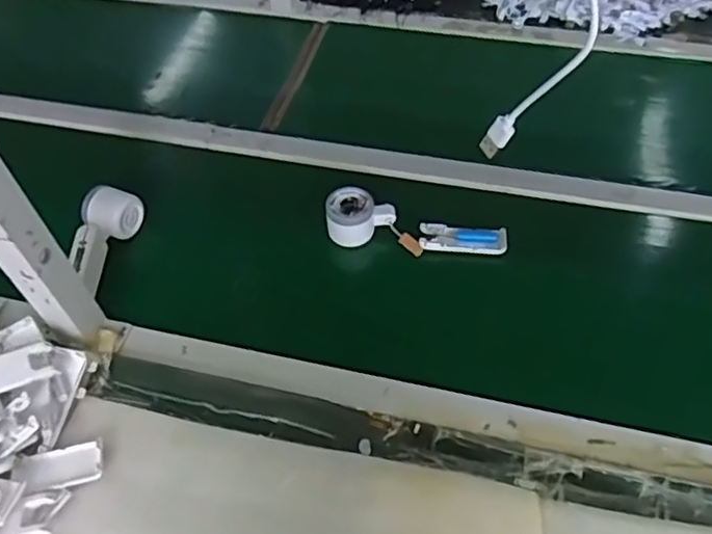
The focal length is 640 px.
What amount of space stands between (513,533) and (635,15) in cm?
84.5

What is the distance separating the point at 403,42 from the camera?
3.595 feet

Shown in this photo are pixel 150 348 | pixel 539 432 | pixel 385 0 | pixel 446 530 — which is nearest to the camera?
pixel 446 530

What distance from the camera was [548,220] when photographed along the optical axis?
34.18 inches

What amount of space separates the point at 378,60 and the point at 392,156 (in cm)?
29.0

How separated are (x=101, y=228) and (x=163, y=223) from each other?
85 millimetres

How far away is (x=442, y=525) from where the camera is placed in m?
0.58

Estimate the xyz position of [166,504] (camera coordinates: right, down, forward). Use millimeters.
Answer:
(-180, 225, 606)

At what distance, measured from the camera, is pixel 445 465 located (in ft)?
2.03

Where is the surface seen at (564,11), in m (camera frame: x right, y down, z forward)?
(0.342, -0.418, 1.048)

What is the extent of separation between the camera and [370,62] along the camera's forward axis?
111.6cm

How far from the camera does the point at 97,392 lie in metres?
0.68

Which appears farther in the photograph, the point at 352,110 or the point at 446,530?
the point at 352,110

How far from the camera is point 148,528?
59.2cm

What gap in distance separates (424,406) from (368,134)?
2.094 feet

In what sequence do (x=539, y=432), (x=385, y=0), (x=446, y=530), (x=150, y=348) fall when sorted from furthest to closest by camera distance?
(x=385, y=0) > (x=150, y=348) > (x=539, y=432) > (x=446, y=530)

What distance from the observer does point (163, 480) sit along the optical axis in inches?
24.37

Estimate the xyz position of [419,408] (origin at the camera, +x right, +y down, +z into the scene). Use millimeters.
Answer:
(65, 146, 657)

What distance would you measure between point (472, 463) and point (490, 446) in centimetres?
2.6

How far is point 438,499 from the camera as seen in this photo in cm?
59.3

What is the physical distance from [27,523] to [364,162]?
594 mm

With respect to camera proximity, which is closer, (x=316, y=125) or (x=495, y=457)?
(x=495, y=457)

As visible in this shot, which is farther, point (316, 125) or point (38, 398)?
point (316, 125)
